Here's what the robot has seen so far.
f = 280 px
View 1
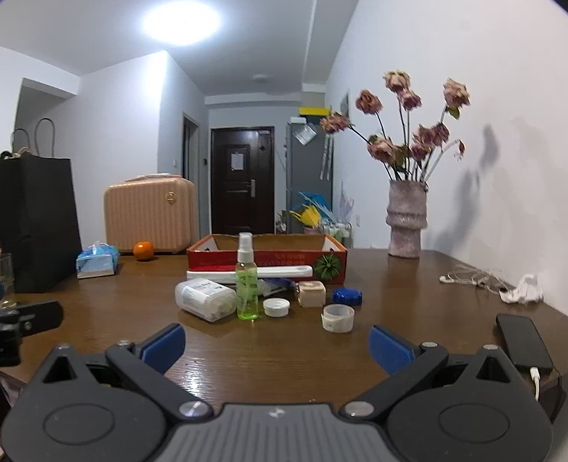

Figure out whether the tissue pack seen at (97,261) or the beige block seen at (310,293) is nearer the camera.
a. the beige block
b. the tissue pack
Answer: a
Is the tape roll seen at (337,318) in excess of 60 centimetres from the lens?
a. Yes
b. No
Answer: b
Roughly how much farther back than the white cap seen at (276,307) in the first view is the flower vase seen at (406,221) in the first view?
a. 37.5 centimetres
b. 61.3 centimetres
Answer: a
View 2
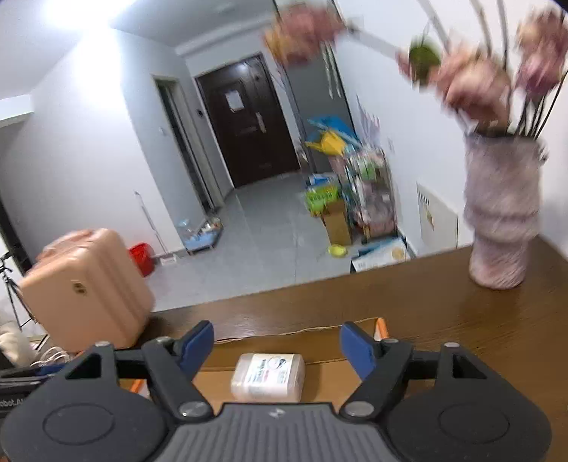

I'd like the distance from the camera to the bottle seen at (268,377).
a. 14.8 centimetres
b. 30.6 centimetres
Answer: b
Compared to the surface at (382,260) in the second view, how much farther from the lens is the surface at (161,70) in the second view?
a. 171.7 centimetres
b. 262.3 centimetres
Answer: a
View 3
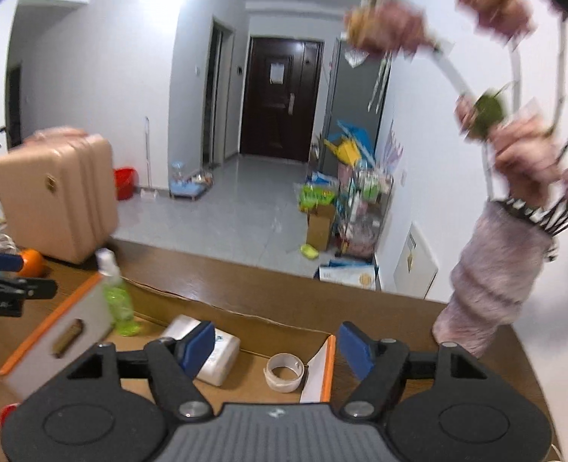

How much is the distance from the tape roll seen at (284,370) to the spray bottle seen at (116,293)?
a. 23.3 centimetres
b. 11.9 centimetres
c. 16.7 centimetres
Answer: a
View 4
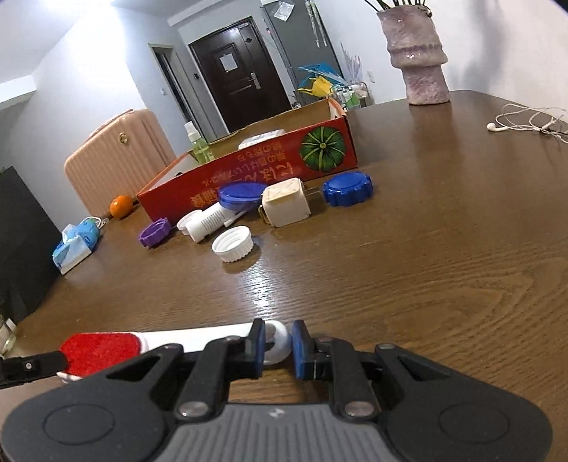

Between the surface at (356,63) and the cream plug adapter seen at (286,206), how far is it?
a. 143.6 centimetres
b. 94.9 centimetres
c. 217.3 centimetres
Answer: c
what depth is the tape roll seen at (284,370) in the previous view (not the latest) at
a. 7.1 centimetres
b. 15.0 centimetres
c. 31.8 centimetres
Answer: c
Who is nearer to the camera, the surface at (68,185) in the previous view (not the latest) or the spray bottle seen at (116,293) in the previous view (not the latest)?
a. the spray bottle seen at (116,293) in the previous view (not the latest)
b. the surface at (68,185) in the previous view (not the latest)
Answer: a
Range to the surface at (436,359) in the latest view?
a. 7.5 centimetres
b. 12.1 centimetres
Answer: b
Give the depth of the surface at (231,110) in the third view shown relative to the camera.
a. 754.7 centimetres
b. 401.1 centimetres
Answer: b
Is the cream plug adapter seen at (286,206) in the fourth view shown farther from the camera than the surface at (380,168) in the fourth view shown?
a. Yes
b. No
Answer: b
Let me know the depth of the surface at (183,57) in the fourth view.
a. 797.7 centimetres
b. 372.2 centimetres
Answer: b
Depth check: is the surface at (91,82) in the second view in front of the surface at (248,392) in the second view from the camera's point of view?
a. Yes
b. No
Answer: b
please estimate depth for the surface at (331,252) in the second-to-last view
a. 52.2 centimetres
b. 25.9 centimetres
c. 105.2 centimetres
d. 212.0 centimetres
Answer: d
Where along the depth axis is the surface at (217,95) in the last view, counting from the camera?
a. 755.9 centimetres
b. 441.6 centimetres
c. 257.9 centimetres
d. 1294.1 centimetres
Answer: b
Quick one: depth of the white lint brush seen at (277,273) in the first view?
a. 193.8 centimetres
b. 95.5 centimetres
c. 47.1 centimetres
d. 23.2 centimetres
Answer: c
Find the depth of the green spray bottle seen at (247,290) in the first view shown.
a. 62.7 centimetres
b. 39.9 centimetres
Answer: b
